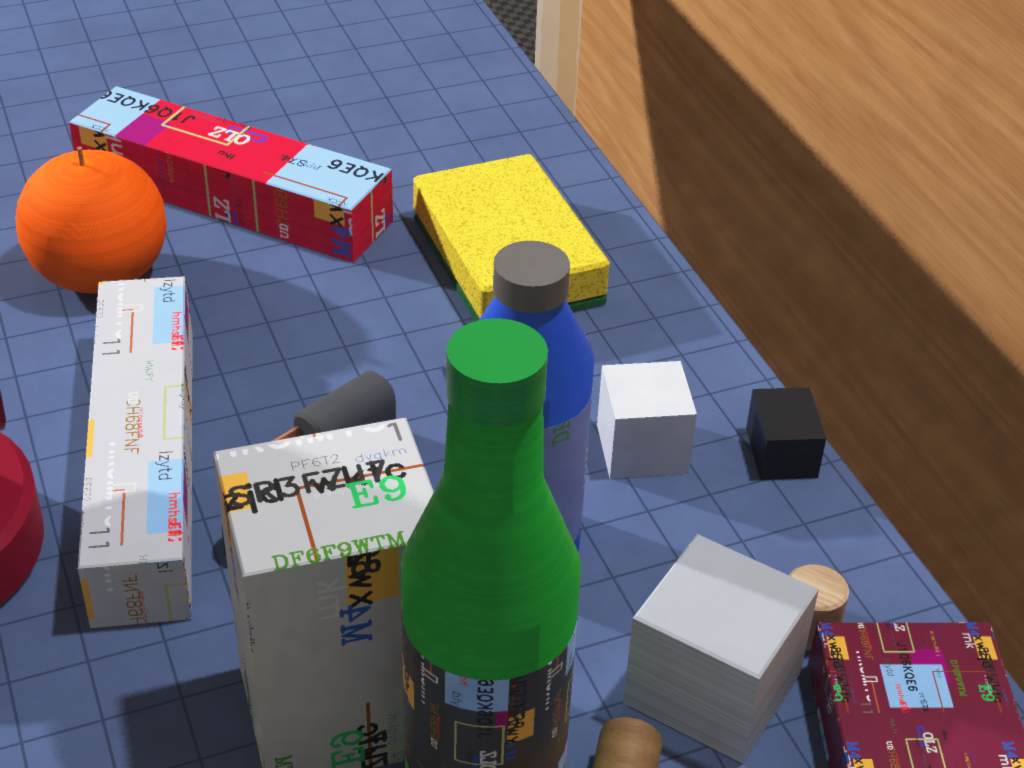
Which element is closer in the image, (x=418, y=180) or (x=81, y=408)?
(x=81, y=408)

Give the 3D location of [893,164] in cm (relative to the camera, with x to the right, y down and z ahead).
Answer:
(27.4, -15.7, 117.8)

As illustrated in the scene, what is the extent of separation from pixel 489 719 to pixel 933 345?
0.715 m

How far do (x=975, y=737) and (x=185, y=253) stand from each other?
0.494m

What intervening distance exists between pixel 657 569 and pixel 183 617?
20.9 centimetres

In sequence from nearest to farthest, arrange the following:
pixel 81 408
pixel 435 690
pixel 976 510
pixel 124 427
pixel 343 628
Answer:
pixel 435 690
pixel 343 628
pixel 124 427
pixel 81 408
pixel 976 510

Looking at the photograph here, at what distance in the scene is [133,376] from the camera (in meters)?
0.765

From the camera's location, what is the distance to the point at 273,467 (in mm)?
598

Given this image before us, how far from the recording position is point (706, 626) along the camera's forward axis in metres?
0.639

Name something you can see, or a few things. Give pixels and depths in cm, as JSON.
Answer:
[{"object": "cube", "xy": [646, 419], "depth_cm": 75.6}]

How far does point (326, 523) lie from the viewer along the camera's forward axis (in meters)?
0.578

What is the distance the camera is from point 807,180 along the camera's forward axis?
4.267 feet

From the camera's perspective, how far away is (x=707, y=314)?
2.871 feet

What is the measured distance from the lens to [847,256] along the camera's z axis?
126.8 cm

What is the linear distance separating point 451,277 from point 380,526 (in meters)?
0.328

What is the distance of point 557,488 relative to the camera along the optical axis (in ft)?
2.268

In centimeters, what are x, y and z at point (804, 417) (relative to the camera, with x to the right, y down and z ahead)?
(13.8, 1.6, 77.6)

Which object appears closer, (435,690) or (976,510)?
(435,690)
